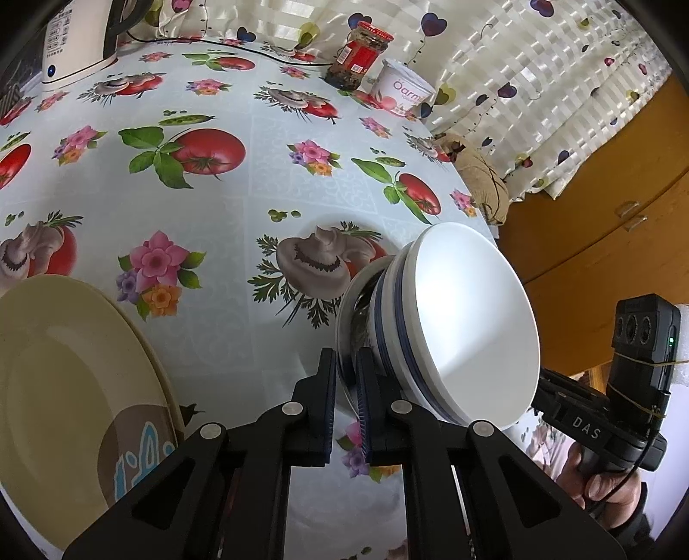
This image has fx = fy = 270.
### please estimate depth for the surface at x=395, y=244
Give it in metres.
0.239 metres

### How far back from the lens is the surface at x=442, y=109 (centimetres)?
53.9 centimetres

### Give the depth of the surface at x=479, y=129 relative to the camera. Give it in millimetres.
649 millimetres

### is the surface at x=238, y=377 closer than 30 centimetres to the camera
yep

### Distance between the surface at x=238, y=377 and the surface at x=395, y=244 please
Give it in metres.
0.176 metres

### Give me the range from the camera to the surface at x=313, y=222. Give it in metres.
0.203 metres

